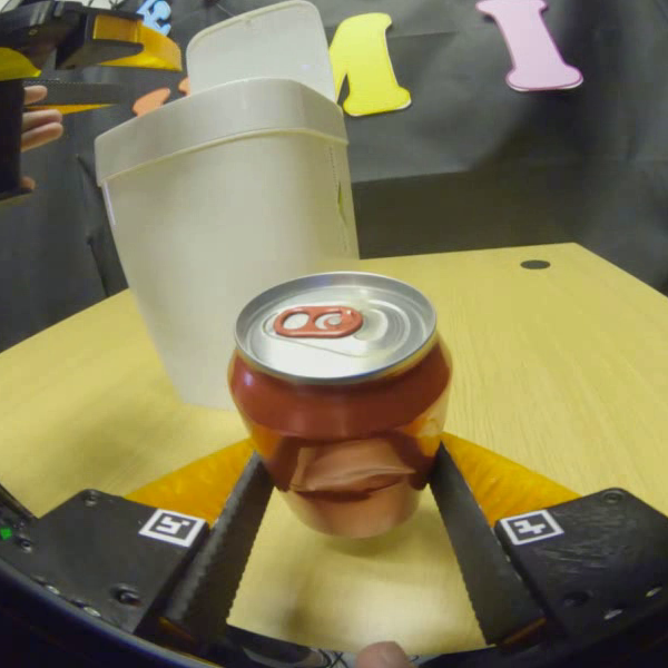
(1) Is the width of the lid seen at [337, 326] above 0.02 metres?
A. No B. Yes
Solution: B
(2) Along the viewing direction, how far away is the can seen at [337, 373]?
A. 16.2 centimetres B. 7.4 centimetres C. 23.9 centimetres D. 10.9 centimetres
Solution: B
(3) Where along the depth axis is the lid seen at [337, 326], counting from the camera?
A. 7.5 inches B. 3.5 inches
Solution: B
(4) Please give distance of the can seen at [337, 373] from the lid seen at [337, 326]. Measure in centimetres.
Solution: 1.7 centimetres
